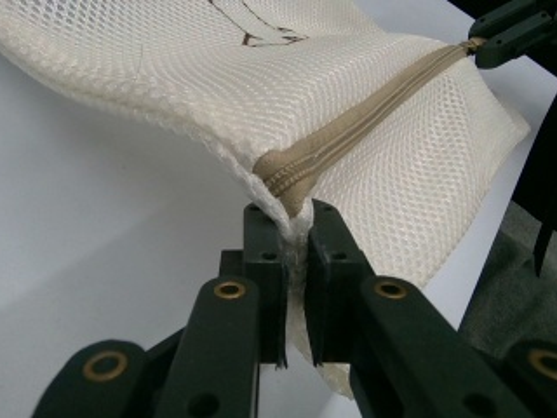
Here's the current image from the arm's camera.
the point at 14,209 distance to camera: 12.1 centimetres
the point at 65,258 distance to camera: 11.9 centimetres
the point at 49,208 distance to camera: 12.6 centimetres
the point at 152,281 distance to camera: 12.7 centimetres
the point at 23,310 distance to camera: 10.6 centimetres
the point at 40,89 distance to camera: 15.2 centimetres
